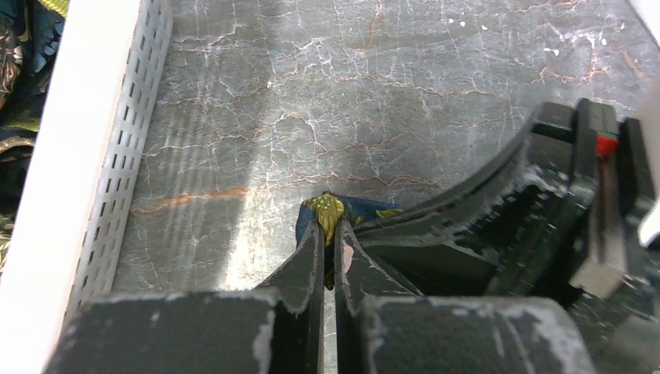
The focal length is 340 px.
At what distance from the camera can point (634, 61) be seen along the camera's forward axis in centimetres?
20.7

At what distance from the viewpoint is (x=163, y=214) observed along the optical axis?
0.624 feet

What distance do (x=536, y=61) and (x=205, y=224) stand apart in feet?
0.723

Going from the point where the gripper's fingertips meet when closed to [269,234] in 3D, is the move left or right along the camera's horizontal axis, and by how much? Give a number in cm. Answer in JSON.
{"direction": "left", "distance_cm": 3.6}

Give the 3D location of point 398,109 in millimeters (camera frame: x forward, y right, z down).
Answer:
(199, 37, -46)

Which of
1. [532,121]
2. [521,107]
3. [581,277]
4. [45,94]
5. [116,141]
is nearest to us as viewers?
[581,277]

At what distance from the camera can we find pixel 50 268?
0.087m

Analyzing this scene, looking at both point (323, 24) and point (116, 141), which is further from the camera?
point (323, 24)

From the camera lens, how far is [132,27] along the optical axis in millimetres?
90

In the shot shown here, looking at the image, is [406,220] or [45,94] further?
[45,94]

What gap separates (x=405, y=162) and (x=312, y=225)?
86mm

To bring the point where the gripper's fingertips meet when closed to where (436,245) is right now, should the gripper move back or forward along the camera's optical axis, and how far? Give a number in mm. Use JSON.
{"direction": "back", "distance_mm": 26}

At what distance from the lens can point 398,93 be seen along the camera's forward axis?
0.199 metres

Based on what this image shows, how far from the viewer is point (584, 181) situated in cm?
7.9

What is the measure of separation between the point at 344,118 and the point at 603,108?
122 millimetres

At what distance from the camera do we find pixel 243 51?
195 mm

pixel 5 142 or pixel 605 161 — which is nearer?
pixel 605 161

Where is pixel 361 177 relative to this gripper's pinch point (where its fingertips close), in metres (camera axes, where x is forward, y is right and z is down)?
(0.047, 0.017, -0.025)

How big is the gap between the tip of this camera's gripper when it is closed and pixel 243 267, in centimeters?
7.1

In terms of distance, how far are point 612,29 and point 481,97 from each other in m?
0.095

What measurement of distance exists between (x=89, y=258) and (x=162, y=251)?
0.160 ft

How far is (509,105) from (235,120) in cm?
16.3

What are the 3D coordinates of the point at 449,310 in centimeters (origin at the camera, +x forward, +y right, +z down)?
(3.3, 1.1, 1.2)

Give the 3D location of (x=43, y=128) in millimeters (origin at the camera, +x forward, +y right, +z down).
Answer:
(87, -76, -15)

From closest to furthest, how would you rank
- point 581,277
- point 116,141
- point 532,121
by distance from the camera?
point 581,277
point 532,121
point 116,141

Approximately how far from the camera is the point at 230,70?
0.194m

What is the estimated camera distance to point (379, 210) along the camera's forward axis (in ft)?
0.606
